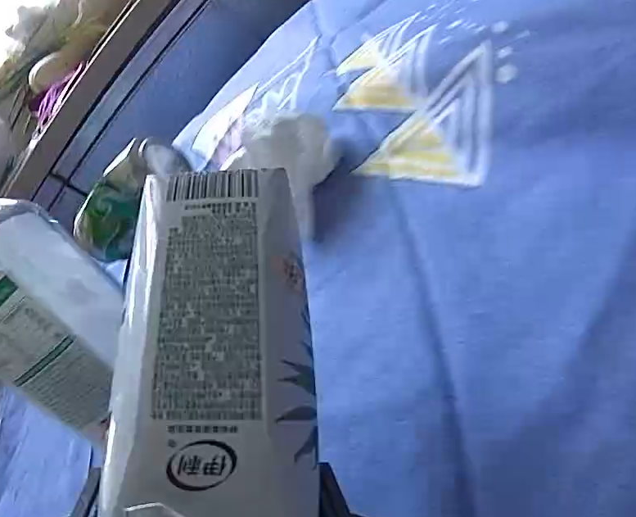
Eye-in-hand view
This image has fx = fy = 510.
Locate a white milk carton with one point.
Answer: (218,371)
What's the spatial distance between the point at (418,466) and the point at (101,129)?
Answer: 75.3 cm.
Find the crumpled white tissue and give the pixel.
Answer: (291,140)
How far into the scene is the point at (379,398), counting from the camera?
Answer: 20.7 cm.
Tell me how far it is between the point at (543,406) and the blue tablecloth at (574,287).
Answer: 4.4 cm.
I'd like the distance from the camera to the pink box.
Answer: I don't see the pink box anywhere in the frame.
